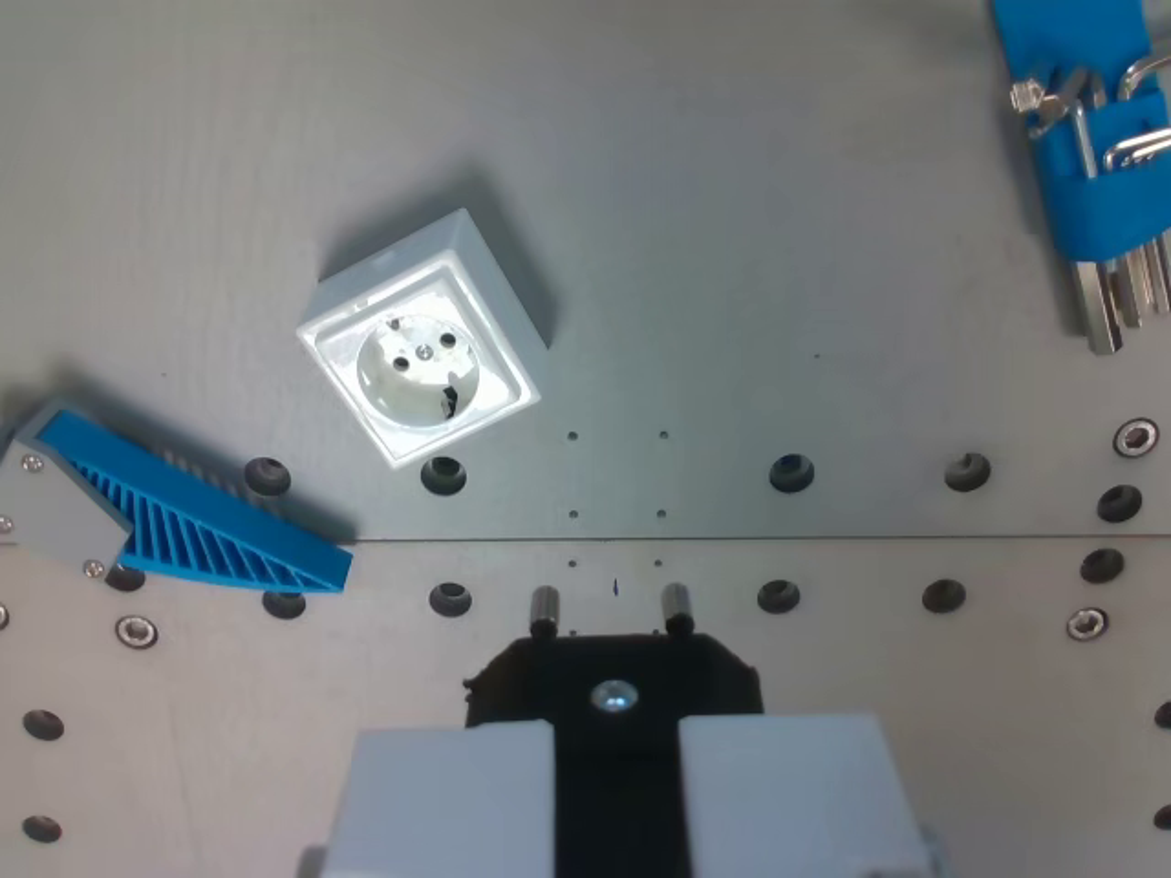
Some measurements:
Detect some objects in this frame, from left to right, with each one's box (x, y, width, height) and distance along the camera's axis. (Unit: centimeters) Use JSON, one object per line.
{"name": "white power socket", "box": [298, 210, 249, 258], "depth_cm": 38.2}
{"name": "hex key set", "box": [995, 0, 176, 355], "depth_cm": 36.7}

